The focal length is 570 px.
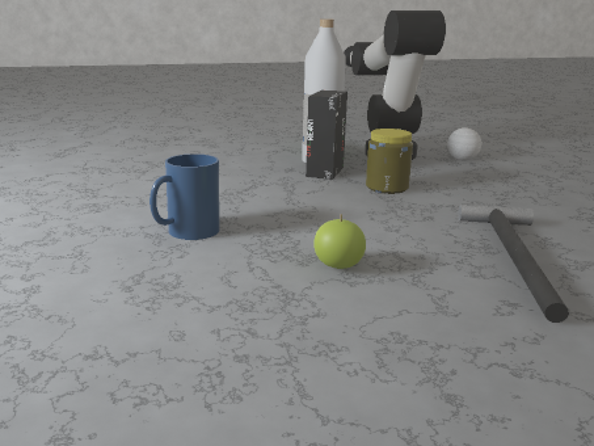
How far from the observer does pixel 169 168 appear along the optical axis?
2.706ft

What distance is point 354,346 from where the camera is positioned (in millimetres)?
602

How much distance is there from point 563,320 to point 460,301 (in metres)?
0.108

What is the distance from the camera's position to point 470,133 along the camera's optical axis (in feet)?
4.303

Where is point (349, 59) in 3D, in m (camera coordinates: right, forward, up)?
(0.154, 1.685, 0.483)

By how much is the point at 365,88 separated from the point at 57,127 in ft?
4.591

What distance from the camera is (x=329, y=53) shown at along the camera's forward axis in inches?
47.34

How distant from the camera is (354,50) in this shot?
1622 mm

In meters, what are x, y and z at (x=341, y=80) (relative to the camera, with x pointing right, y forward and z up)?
(0.096, 1.234, 0.309)

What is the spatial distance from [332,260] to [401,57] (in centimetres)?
63.2

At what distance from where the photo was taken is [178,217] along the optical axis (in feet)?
2.765

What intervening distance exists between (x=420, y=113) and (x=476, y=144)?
5.66 inches

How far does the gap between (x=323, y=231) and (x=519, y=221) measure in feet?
1.228

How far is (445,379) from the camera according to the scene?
1.829 ft

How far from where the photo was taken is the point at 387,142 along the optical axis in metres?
1.060

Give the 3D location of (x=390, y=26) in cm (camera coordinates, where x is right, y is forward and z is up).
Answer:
(19.4, 119.6, 41.1)

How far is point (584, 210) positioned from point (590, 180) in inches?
8.64

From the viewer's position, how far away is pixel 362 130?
1.656 m
